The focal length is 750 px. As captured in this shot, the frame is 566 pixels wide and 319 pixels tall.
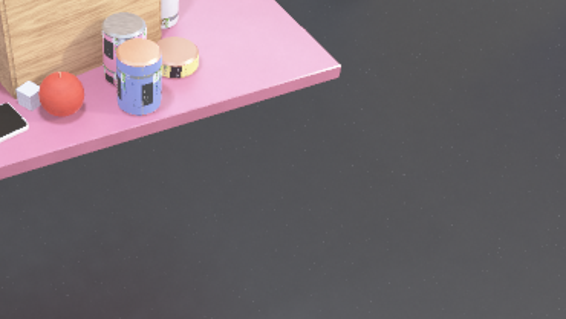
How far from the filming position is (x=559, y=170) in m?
2.42

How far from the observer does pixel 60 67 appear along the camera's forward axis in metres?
1.25

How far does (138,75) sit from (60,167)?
3.590 ft

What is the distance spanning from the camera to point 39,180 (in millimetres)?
2109

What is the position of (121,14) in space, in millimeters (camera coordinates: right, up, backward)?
(-271, 247, -1243)

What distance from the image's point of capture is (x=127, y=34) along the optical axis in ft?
3.95

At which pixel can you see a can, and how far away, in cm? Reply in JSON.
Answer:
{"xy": [138, 77], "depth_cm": 116.9}

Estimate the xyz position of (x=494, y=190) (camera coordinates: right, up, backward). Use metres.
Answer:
(0.604, -0.090, -2.328)

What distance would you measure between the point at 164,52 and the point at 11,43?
275 mm

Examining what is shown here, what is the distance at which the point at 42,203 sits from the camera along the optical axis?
2.05 meters

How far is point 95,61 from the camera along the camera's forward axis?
129.7cm

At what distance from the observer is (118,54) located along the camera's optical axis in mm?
1166

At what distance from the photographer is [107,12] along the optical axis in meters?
1.25
